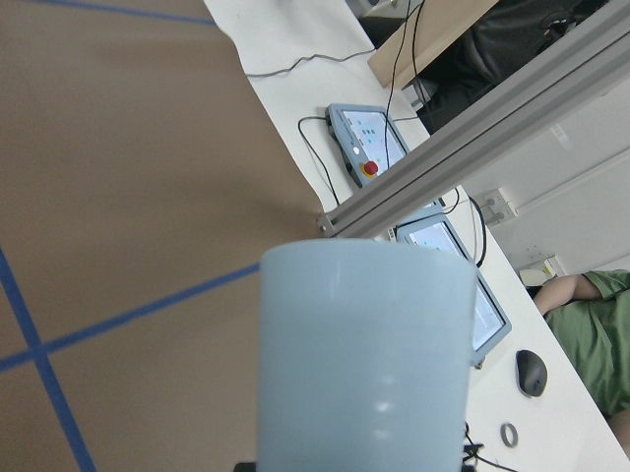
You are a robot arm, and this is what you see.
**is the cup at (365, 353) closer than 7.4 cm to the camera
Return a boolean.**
False

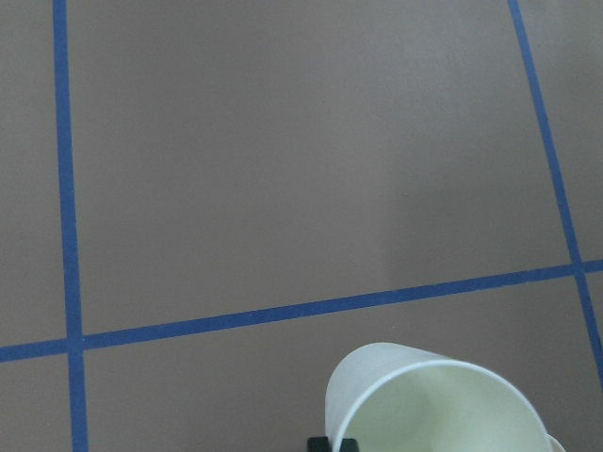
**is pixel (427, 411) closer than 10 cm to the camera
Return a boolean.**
False

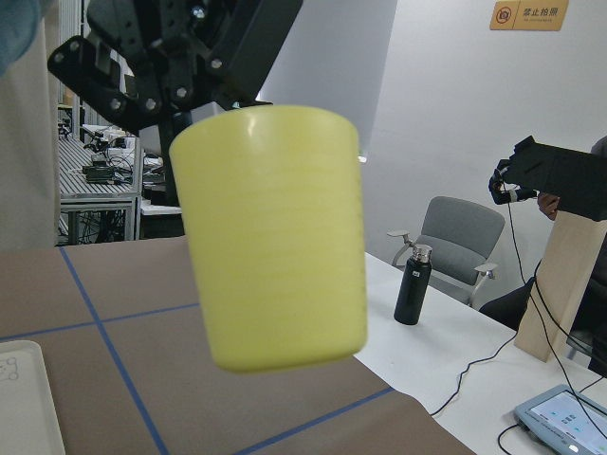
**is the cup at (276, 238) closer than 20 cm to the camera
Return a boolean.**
True

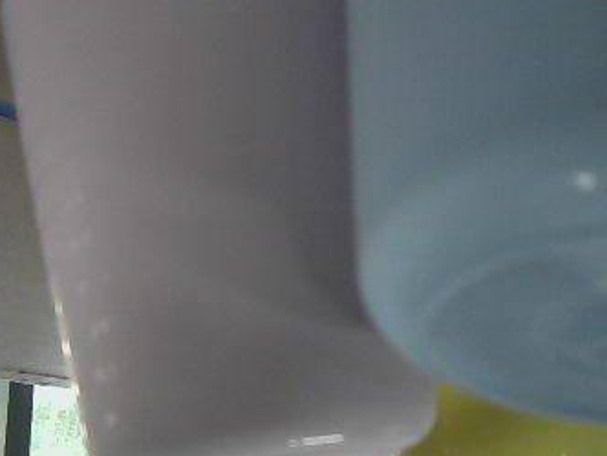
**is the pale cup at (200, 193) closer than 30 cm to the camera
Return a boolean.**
True

